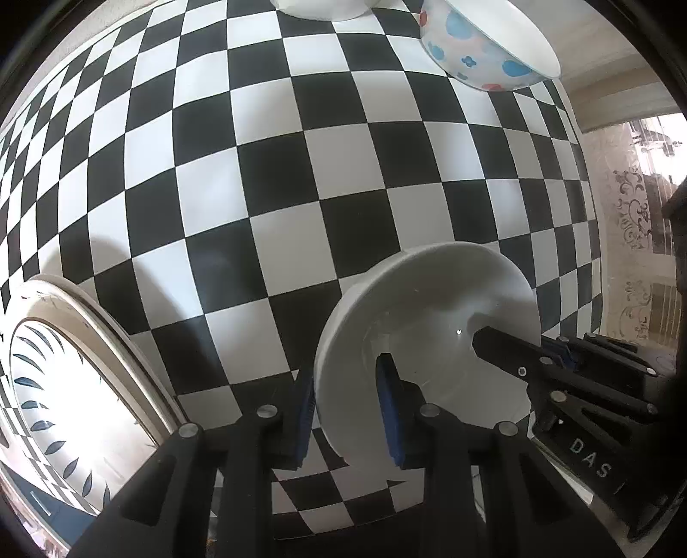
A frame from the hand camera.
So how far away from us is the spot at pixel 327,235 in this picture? about 0.155 metres
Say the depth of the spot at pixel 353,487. about 0.182 metres
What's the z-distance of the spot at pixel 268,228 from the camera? about 0.147 metres
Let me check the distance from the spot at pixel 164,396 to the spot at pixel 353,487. about 0.171 metres
